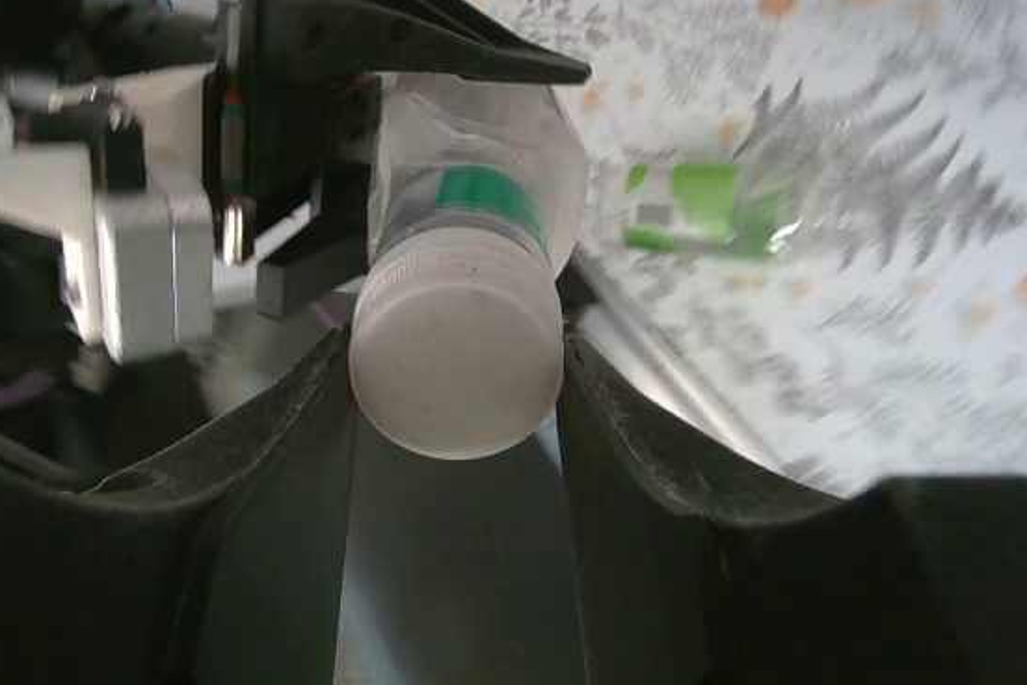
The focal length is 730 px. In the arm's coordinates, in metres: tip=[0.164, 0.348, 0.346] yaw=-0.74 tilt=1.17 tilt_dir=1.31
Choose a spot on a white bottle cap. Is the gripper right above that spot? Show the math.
White bottle cap: pixel (456, 358)
Where the gripper would land: (945, 329)
Gap right in the picture ≈ 0.013 m, after correcting for the viewing angle (in raw pixels, the point is left of the landing spot)
Gap up in the picture ≈ -0.001 m
Picture right, in the arm's axes = (cos(yaw), sin(yaw)) = (cos(-0.74), sin(-0.74)) = (0.738, -0.674)
Picture up, in the arm's axes = (-sin(yaw), cos(yaw)) = (0.674, 0.738)
Move = gap right × picture right + gap up × picture up = 0.013 × (0.738, -0.674) + (-0.001) × (0.674, 0.738) = (0.009, -0.010) m
Goal = tip + move = (0.164, 0.348) + (0.009, -0.010) = (0.173, 0.338) m
Length of the move = √(0.009² + (-0.010)²) = 0.013 m
Lined up (within 0.02 m)? 0.013 < 0.02, so yes
